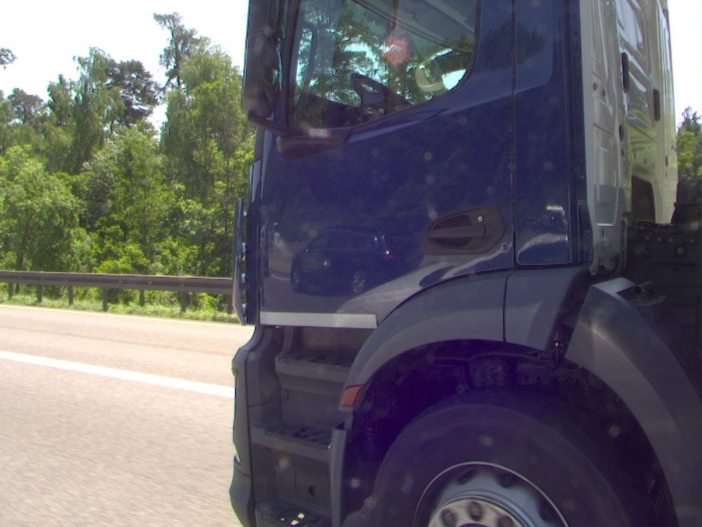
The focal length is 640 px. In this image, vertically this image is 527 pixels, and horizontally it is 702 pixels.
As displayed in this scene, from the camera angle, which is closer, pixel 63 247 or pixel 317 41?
pixel 317 41

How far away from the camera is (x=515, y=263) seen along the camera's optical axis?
79.5 inches

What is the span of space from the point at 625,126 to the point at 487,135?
42 cm

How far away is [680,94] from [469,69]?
1585mm

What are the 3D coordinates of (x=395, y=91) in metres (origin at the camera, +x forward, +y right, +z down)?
(2.53, 0.18, -0.67)

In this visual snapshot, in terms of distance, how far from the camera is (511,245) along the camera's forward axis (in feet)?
6.59

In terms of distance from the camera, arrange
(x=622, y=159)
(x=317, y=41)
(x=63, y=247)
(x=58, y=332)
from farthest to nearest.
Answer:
1. (x=63, y=247)
2. (x=58, y=332)
3. (x=317, y=41)
4. (x=622, y=159)

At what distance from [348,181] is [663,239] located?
48.8 inches

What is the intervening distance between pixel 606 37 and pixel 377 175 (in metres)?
0.88

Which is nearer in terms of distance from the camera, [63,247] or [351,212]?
[351,212]

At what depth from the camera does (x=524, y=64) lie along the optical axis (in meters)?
2.00

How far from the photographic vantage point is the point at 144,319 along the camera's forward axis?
12647mm

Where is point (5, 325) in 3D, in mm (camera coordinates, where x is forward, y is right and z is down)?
(11692, -6143, 1062)

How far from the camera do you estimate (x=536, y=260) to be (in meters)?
1.96

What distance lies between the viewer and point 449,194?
7.04 ft

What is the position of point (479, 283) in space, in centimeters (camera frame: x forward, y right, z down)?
(208, 43, 6)

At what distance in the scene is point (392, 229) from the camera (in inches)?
90.7

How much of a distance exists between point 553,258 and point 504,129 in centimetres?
43

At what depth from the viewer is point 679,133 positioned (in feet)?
9.50

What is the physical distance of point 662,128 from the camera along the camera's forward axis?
237 centimetres

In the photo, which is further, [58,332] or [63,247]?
[63,247]

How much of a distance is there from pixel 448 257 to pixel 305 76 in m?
0.76

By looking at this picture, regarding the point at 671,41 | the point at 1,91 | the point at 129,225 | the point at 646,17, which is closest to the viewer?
the point at 646,17
